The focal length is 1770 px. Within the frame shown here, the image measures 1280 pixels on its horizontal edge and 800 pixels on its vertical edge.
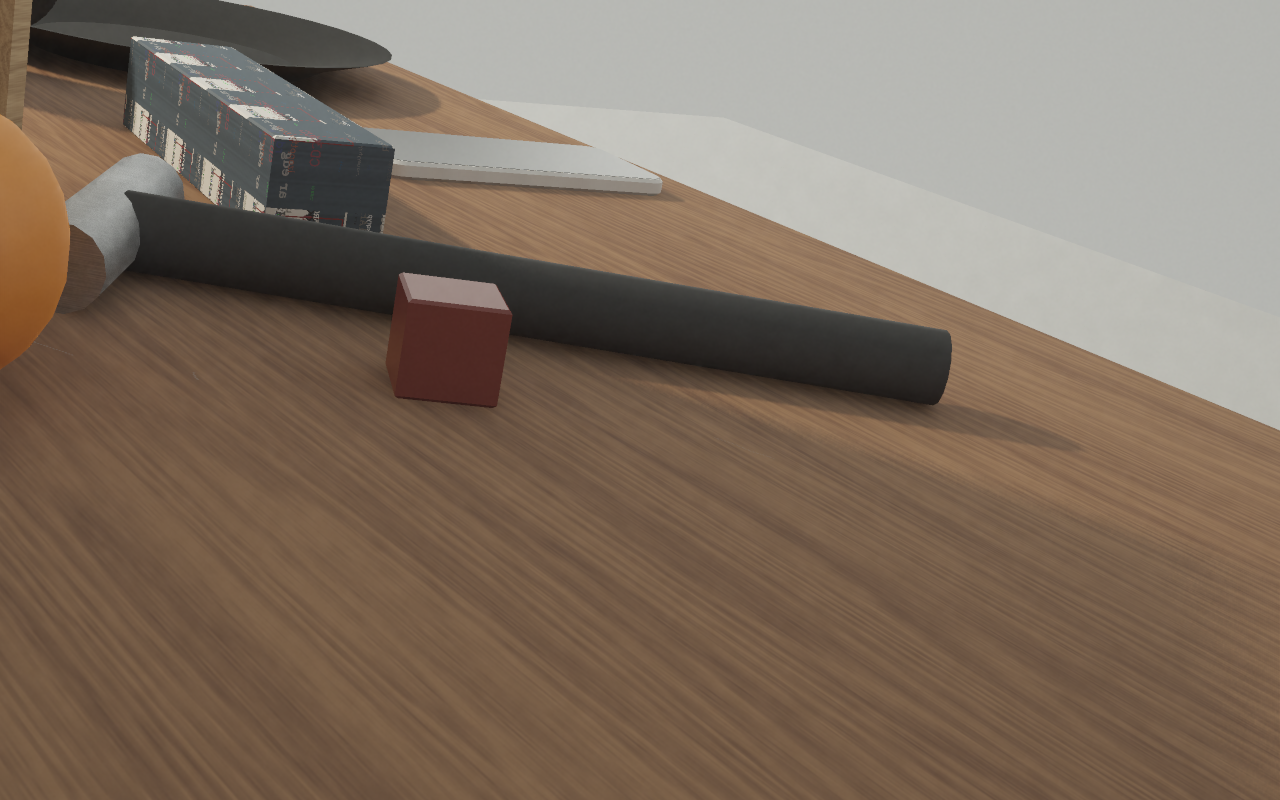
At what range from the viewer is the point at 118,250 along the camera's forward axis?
0.515m

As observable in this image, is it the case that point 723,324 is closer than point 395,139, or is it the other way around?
point 723,324

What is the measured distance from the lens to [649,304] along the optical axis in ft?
1.826

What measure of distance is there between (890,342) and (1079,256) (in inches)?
199.47

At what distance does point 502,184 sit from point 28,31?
0.797 ft

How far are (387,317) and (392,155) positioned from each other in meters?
0.091

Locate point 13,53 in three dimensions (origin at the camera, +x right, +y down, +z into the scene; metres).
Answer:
(-0.213, -0.118, 0.600)

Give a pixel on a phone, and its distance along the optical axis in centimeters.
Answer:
(513, 163), 81.0 centimeters

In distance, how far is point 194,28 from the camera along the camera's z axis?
104.0cm

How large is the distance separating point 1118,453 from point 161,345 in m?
0.300

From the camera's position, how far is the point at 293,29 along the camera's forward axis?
1052 mm

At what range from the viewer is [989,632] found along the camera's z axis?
1.336 feet

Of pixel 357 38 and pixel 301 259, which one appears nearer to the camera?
pixel 301 259

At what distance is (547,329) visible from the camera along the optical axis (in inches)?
21.93

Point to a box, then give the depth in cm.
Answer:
(254, 136), 62.3 cm

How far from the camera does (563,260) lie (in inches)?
26.83

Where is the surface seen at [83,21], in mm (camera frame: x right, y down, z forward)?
(-316, -215, 1002)

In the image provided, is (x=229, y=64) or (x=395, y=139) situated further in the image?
(x=395, y=139)

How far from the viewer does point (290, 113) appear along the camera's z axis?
0.652 meters
